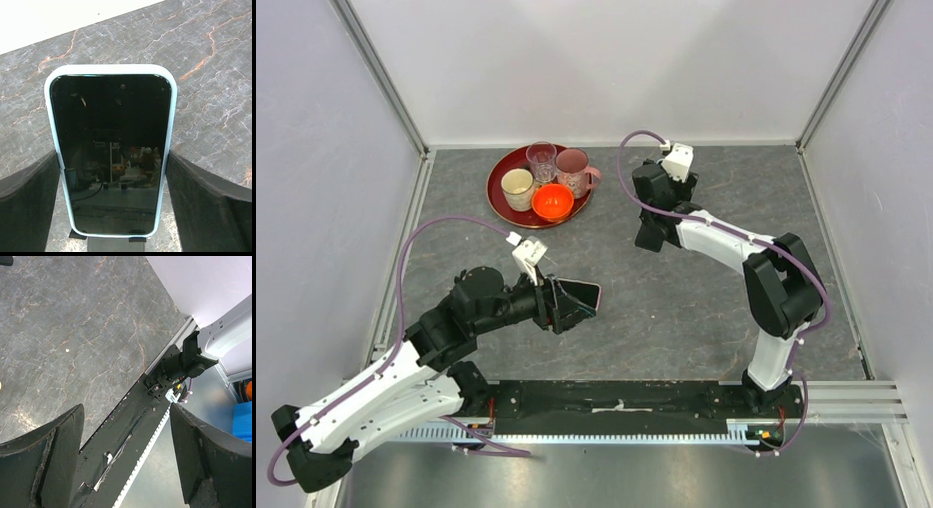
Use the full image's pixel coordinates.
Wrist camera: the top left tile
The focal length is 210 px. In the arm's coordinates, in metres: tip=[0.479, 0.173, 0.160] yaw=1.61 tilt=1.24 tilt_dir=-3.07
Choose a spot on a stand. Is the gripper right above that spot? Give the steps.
Stand: at (109, 242)
Spot straight below the gripper: (113, 155)
Error right in the image ≈ -0.020 m
Error up in the image ≈ -0.077 m
Image right, in the arm's axes = (cos(yaw), sin(yaw)) = (cos(1.61), sin(1.61)) = (-0.039, 0.999)
Image up, in the arm's axes = (-sin(yaw), cos(yaw)) = (-0.999, -0.039)
Move = error right * image right + error up * image up = -0.020 * (-0.039, 0.999) + (-0.077) * (-0.999, -0.039) = (0.078, -0.017) m
Goal = tip + move = (0.479, 0.173) + (0.078, -0.017) = (0.557, 0.156) m
Length of the move = sqrt(0.078^2 + (-0.017)^2) = 0.080 m
Lined up (within 0.02 m)? 0.080 >= 0.02, so no
